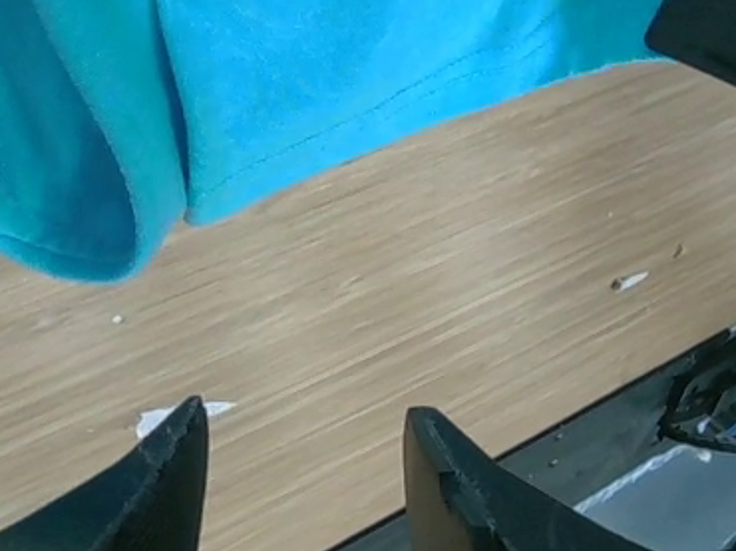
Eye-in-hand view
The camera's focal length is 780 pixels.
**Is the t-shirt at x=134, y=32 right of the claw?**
nope

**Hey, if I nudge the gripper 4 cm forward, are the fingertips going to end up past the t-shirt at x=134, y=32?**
nope

